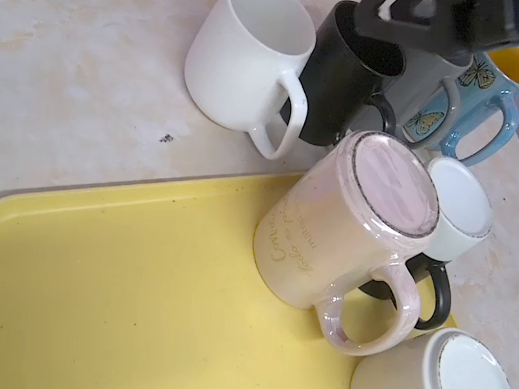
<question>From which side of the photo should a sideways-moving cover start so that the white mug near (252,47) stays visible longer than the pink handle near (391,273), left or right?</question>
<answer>right</answer>
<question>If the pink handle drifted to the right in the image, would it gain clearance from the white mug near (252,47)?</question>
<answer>yes</answer>
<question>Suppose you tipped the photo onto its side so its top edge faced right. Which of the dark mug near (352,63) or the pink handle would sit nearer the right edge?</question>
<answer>the dark mug</answer>
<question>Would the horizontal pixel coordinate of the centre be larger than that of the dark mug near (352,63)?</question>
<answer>no</answer>
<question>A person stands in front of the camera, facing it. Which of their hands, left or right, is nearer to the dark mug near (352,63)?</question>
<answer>left</answer>
